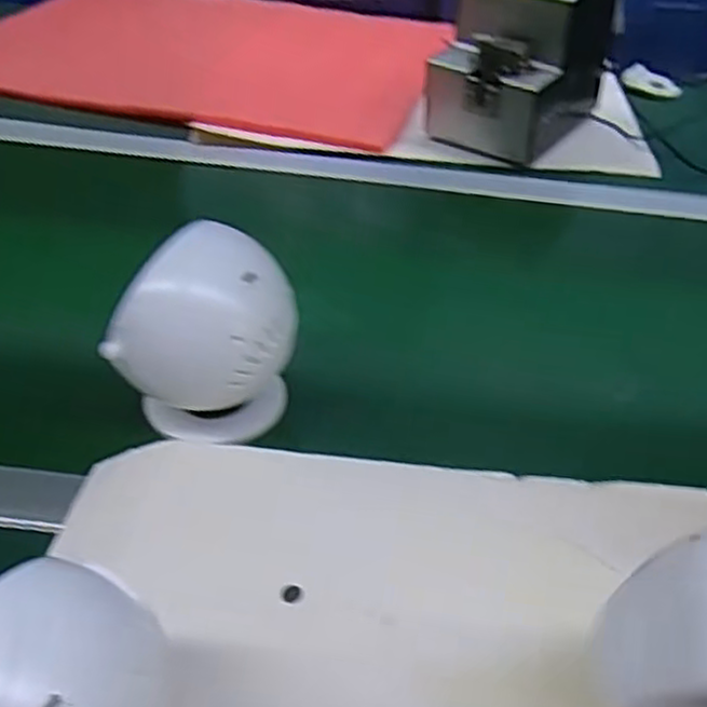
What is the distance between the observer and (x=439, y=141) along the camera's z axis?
2.698 ft

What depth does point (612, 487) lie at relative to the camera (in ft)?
1.42

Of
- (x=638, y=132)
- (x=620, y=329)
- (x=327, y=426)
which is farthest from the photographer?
(x=327, y=426)

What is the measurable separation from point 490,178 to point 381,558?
51.2 cm

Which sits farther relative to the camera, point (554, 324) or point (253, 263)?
point (554, 324)

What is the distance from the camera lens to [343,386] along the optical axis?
1309mm

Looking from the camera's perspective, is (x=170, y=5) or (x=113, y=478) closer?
(x=113, y=478)

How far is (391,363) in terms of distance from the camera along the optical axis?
128.7 cm

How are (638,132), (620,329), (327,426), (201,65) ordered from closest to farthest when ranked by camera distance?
(638,132) < (201,65) < (620,329) < (327,426)

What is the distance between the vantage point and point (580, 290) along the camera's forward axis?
119.7cm

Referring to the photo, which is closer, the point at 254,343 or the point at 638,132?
the point at 254,343

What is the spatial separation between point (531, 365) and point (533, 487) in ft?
2.71

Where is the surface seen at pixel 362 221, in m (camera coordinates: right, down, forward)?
(0.017, -0.202, 1.223)

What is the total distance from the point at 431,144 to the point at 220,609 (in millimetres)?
583

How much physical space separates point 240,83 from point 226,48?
73 mm

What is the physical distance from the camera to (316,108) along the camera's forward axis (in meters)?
1.06

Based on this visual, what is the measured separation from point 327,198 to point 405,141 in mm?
411

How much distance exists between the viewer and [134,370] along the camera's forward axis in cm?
43.7

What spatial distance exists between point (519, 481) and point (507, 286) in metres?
0.82

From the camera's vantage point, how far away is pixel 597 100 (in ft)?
2.88

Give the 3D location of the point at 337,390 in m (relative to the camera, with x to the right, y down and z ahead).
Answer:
(-0.025, 0.066, 1.311)

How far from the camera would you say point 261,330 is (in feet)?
1.44

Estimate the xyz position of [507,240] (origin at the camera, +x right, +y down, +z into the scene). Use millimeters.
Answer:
(247, -178, 1210)
